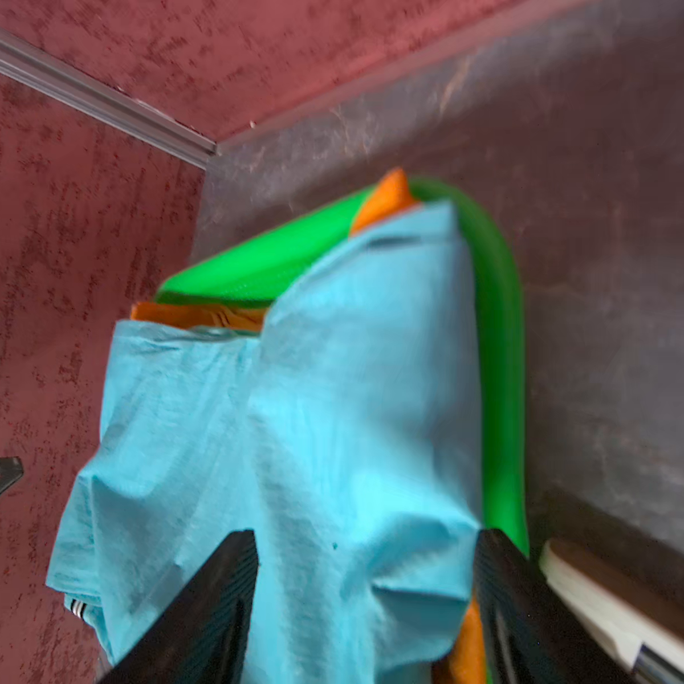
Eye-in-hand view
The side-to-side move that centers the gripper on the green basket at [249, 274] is 8 centimeters to the left.
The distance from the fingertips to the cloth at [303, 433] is 7 centimeters.
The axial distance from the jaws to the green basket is 21 centimeters.
